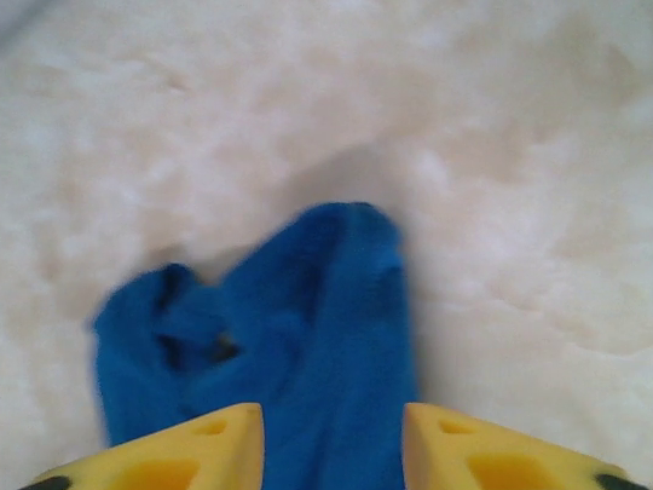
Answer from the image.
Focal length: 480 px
1. How far is the spot at pixel (308, 195) from me, looking through this camera in metres?
0.237
2. the depth at the spot at pixel (329, 409) in metres?
0.178
3. Is the spot at pixel (165, 332) set back farther from the camera than the spot at pixel (21, 86)?
no
4. i need the depth for the spot at pixel (169, 28)
(Unit: metres)
0.299
